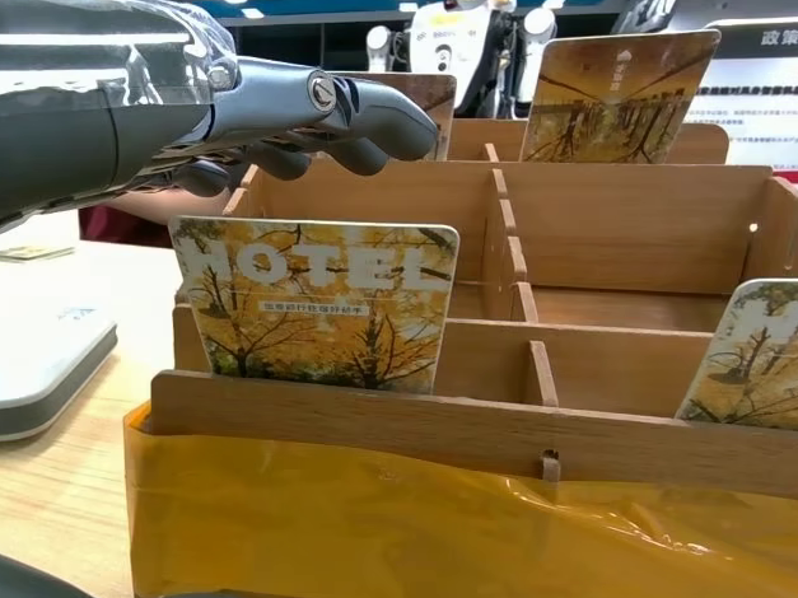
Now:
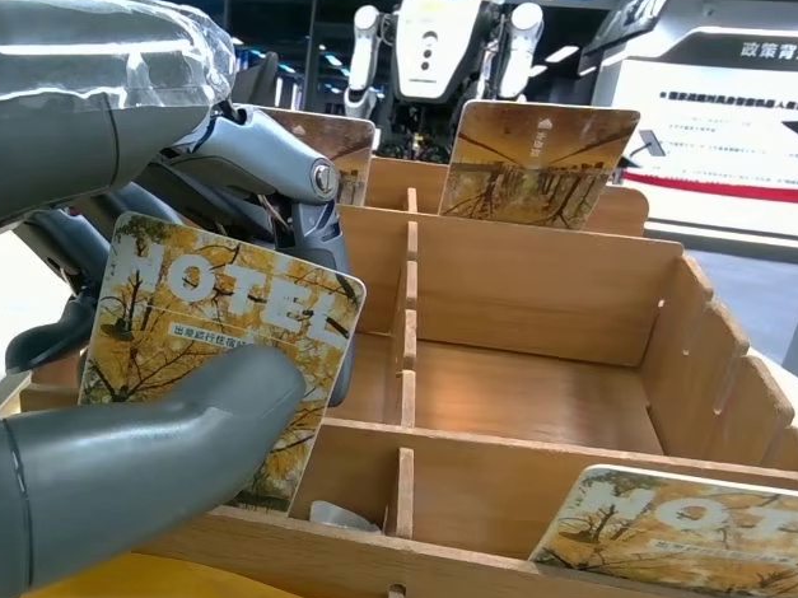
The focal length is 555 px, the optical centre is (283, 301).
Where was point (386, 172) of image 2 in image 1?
[465, 131]
